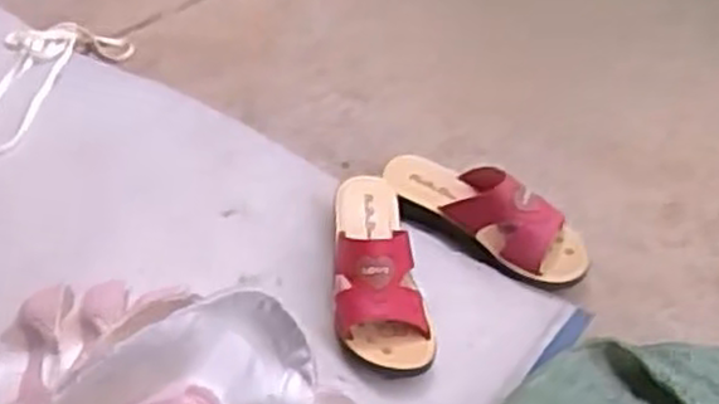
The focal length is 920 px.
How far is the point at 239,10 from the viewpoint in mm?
1224

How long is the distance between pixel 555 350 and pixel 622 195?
9.52 inches

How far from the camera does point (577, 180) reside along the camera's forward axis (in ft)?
3.376

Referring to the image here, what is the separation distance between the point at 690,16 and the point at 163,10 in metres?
0.716

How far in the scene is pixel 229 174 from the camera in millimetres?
992

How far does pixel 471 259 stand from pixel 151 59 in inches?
19.28

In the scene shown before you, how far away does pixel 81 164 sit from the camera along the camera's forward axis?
1.006 meters

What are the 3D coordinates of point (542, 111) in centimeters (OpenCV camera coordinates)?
(22.1, -10.9, 112.4)

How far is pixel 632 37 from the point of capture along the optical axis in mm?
1243

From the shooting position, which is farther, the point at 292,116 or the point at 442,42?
the point at 442,42

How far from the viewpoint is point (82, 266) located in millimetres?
922

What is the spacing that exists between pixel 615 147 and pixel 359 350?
42.4 cm

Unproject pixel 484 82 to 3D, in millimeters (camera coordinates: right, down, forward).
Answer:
(155, -148, 1159)

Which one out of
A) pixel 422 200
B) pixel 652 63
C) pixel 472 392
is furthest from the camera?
pixel 652 63

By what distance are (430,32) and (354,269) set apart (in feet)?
1.586

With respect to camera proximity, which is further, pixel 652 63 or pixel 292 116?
pixel 652 63

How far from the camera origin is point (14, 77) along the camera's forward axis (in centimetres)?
109.9

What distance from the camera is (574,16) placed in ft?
4.180

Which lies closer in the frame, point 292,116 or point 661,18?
point 292,116

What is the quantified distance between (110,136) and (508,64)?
505mm

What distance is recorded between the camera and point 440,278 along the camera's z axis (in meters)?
0.918

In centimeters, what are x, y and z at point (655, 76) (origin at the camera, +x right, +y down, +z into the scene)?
(37.3, -15.8, 117.7)

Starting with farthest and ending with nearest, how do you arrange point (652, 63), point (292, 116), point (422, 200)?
point (652, 63) → point (292, 116) → point (422, 200)
